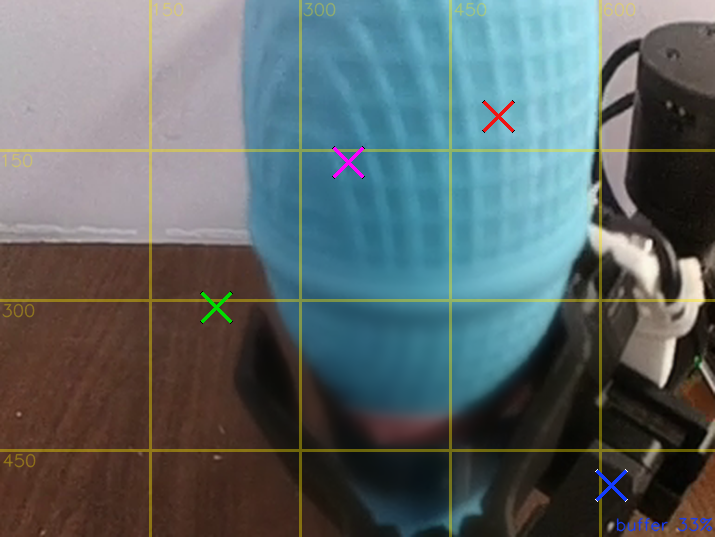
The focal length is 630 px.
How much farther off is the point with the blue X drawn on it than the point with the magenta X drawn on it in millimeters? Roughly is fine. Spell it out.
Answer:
eighty millimetres
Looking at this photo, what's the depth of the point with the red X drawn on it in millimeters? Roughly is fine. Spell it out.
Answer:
seventy-two millimetres
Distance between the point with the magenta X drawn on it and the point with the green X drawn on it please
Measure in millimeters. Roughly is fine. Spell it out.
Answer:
four hundred forty-one millimetres
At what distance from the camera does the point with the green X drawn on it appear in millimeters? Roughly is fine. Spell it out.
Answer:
four hundred ninety-nine millimetres
